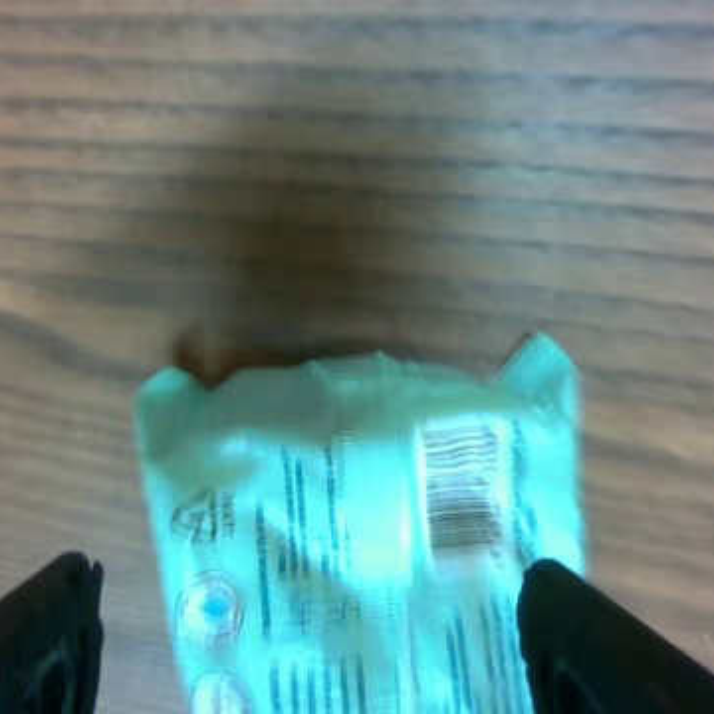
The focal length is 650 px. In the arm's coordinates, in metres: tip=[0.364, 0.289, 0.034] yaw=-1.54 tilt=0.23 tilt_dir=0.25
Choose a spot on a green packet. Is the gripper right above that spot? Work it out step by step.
Green packet: pixel (363, 494)
Spot straight below the gripper: (330, 530)
Error right in the picture ≈ 0.006 m
Error up in the picture ≈ 0.006 m
Picture right, in the arm's axes = (cos(yaw), sin(yaw)) = (cos(-1.54), sin(-1.54)) = (0.031, -1.000)
Picture up, in the arm's axes = (-sin(yaw), cos(yaw)) = (1.000, 0.031)
Move = error right * picture right + error up * picture up = 0.006 * (0.031, -1.000) + 0.006 * (1.000, 0.031) = (0.006, -0.006) m
Target = tip + move = (0.364, 0.289) + (0.006, -0.006) = (0.370, 0.283) m
Distance to move = sqrt(0.006^2 + (-0.006)^2) = 0.008 m
Lined up (within 0.02 m)? 0.008 < 0.02, so yes
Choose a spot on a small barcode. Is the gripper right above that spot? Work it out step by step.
Small barcode: pixel (461, 459)
Spot straight below the gripper: (330, 530)
Error right in the picture ≈ 0.023 m
Error up in the picture ≈ 0.011 m
Picture right, in the arm's axes = (cos(yaw), sin(yaw)) = (cos(-1.54), sin(-1.54)) = (0.031, -1.000)
Picture up, in the arm's axes = (-sin(yaw), cos(yaw)) = (1.000, 0.031)
Move = error right * picture right + error up * picture up = 0.023 * (0.031, -1.000) + 0.011 * (1.000, 0.031) = (0.012, -0.023) m
Target = tip + move = (0.364, 0.289) + (0.012, -0.023) = (0.376, 0.266) m
Distance to move = sqrt(0.012^2 + (-0.023)^2) = 0.026 m
Lined up (within 0.02 m)? 0.026 >= 0.02, so no
